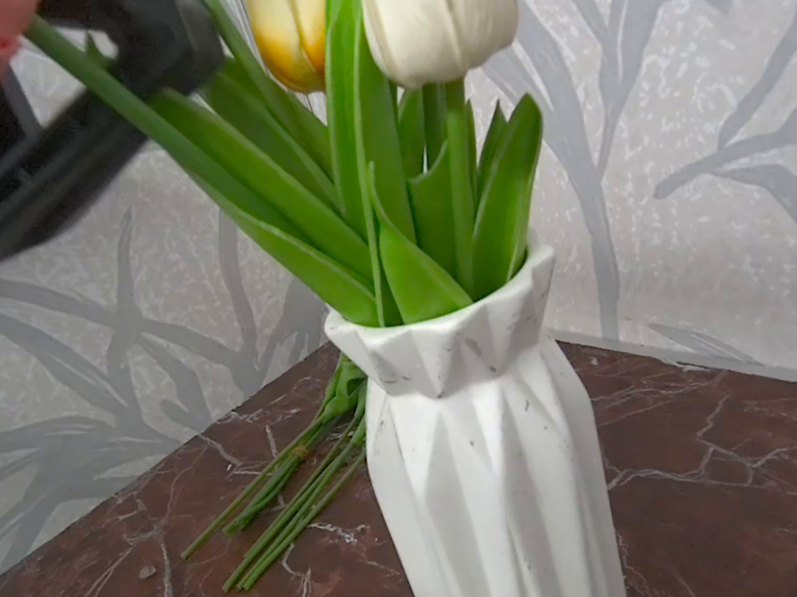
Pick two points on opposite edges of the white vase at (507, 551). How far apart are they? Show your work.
Actual size ~ 7.3 cm
Opposite edges: (410, 581), (611, 521)
Apparent size = sqrt((611 - 410)**2 + (581 - 521)**2) = 210 px
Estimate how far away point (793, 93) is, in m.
0.409
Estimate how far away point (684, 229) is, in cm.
50.9
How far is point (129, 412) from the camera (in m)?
0.701
